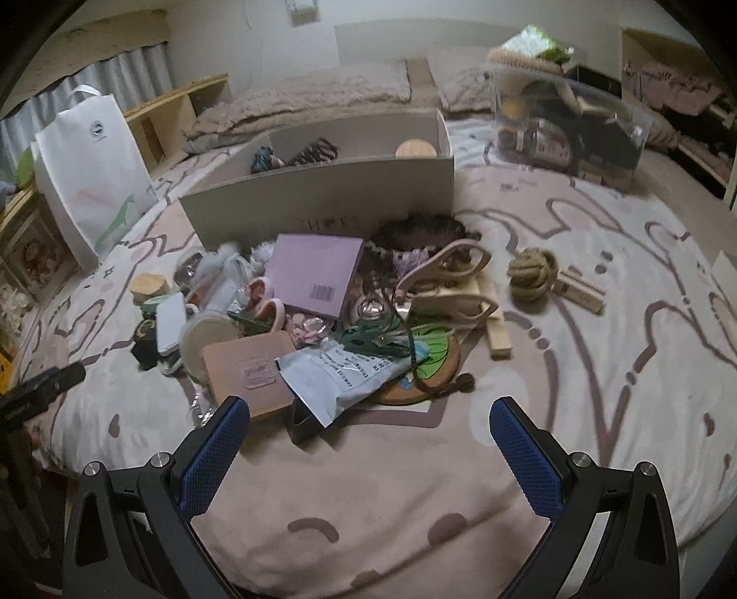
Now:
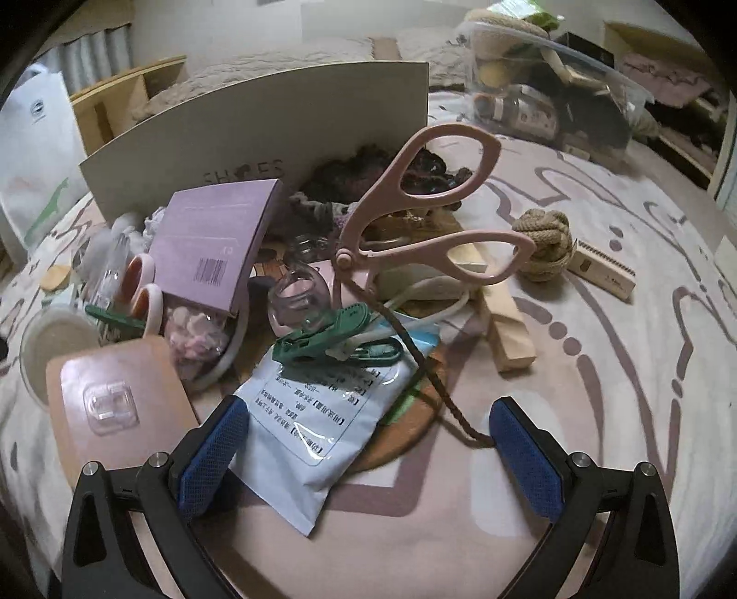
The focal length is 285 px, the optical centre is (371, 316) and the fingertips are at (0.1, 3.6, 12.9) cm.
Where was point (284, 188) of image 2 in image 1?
[364, 241]
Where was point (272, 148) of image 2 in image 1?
[350, 207]
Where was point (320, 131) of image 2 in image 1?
[383, 200]
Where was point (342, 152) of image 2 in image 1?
[397, 213]
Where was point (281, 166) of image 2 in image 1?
[357, 220]
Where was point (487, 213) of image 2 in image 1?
[499, 248]
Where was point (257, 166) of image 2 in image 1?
[340, 219]
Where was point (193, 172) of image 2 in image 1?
[286, 217]
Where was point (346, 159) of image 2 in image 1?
[401, 220]
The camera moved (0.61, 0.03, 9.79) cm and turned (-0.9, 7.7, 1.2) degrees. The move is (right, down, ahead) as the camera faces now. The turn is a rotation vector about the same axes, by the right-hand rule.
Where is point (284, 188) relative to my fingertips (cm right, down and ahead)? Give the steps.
Match in image 1: (364, 241)
Lens distortion: too large to triangulate
Depth by eye ≈ 16.6 cm
Right of the camera ≈ -5.7 cm
Down from the camera ≈ -8.4 cm
Offset = (right, down, depth) - fingertips = (-5.7, -8.4, 16.6) - (0.1, 3.6, 12.9) = (-5.8, -12.0, 3.7) cm
Between the fingers? no
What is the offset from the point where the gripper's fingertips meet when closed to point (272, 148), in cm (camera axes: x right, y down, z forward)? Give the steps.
Match in image 1: (350, 207)
Lens distortion: too large to triangulate
Depth by eye ≈ 14.4 cm
Right of the camera ≈ -6.0 cm
Down from the camera ≈ -10.3 cm
Offset = (right, down, depth) - fingertips = (-6.0, -10.3, 14.4) - (0.1, 3.6, 12.9) = (-6.1, -13.9, 1.5) cm
Between the fingers? no
